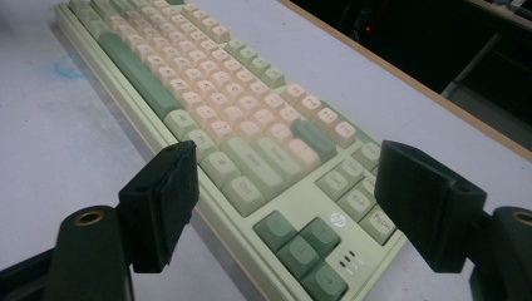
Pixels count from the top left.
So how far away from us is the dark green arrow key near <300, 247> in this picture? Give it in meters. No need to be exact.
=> 0.15 meters
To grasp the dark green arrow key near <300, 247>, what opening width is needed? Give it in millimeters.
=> 17 millimeters
